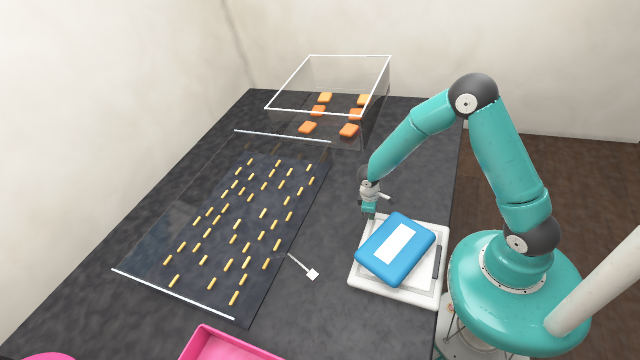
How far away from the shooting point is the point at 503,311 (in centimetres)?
81.1

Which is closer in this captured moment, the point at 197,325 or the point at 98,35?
the point at 197,325

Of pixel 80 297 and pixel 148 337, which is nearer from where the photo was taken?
pixel 148 337

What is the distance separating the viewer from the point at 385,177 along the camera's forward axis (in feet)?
4.435

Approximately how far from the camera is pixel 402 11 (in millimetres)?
2119

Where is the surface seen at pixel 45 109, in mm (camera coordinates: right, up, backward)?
(-1450, 372, -1581)

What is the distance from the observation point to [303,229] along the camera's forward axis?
1230 mm

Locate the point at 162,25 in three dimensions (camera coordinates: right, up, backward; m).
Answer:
(-1.110, 1.089, -2.110)

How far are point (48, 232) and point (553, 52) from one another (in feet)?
10.730

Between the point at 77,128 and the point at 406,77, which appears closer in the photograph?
the point at 77,128

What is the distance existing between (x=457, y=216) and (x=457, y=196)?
6.97 inches

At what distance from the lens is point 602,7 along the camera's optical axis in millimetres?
1721

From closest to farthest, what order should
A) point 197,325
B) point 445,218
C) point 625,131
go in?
1. point 197,325
2. point 445,218
3. point 625,131

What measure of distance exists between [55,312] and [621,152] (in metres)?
3.396

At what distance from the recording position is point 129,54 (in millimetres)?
1934

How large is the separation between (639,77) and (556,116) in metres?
0.462

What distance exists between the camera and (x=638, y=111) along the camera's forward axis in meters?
2.023

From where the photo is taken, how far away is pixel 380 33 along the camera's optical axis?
89.89 inches

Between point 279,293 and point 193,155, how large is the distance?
1.037 m

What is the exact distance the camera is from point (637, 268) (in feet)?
1.644

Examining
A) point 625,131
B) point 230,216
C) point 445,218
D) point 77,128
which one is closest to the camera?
point 445,218

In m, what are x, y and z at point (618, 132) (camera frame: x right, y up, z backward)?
(2.156, 0.343, -2.162)

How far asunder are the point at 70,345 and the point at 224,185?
0.812 meters
